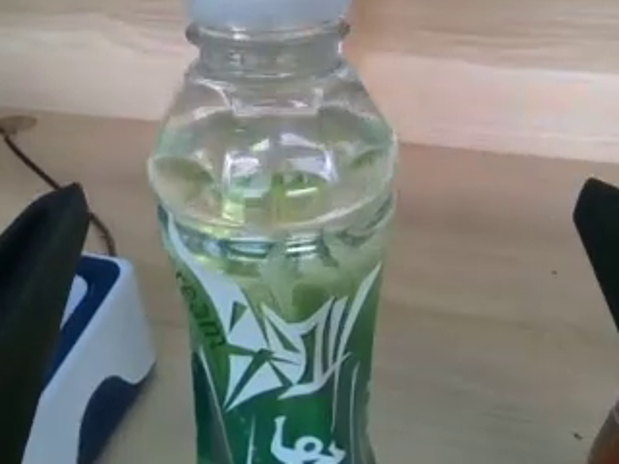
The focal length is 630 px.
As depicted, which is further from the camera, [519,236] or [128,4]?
[128,4]

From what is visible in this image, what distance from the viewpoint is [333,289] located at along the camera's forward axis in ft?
0.50

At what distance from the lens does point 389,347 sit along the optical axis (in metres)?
0.31

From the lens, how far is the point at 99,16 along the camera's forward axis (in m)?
0.53

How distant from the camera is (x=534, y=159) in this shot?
1.556ft

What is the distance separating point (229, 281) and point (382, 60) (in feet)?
1.21

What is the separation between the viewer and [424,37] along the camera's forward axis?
1.502ft

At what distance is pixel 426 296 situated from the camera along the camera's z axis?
1.130 feet

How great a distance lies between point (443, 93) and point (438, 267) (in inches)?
6.74

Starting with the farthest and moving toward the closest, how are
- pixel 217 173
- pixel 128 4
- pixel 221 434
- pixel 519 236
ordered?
pixel 128 4 > pixel 519 236 > pixel 221 434 > pixel 217 173

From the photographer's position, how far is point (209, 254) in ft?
0.48

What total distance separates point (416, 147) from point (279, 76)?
0.37m

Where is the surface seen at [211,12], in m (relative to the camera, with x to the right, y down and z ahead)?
(-0.021, -0.046, 0.131)

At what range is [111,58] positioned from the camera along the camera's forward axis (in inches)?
21.55

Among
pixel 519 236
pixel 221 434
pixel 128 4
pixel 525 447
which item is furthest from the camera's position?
pixel 128 4

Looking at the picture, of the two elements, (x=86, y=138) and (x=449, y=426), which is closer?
(x=449, y=426)

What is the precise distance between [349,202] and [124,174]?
0.37 m

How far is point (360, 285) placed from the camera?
0.527ft

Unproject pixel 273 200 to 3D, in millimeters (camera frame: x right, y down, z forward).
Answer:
(-8, -7, 140)

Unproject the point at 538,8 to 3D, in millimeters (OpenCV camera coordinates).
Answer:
(153, -149, 423)

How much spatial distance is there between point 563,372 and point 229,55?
232 millimetres

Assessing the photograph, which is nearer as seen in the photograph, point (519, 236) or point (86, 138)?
point (519, 236)

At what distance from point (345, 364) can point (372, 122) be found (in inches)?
2.65
